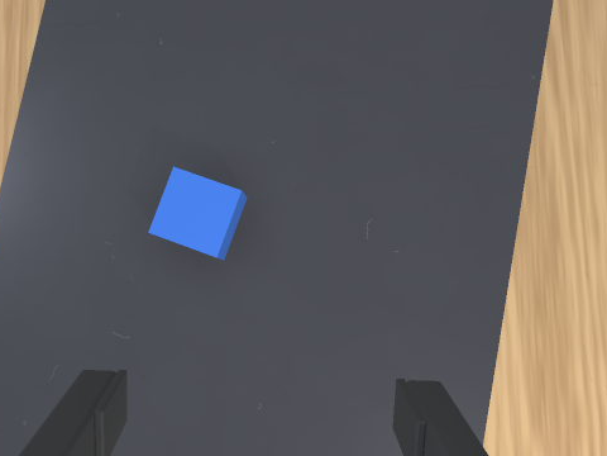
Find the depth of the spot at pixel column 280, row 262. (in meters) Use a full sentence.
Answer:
The spot at pixel column 280, row 262 sits 0.468 meters from the camera.
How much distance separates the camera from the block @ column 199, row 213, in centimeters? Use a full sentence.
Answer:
The block @ column 199, row 213 has a depth from the camera of 44.2 centimeters.
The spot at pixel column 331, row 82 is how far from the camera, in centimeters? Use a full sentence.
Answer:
Seen from the camera, the spot at pixel column 331, row 82 lies at a depth of 48.3 centimeters.
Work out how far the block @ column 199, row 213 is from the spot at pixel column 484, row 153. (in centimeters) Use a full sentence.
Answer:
The real-world distance between the block @ column 199, row 213 and the spot at pixel column 484, row 153 is approximately 22.2 centimeters.
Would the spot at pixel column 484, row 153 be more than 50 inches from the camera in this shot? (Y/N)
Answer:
N
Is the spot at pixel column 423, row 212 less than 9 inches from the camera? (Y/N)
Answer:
N
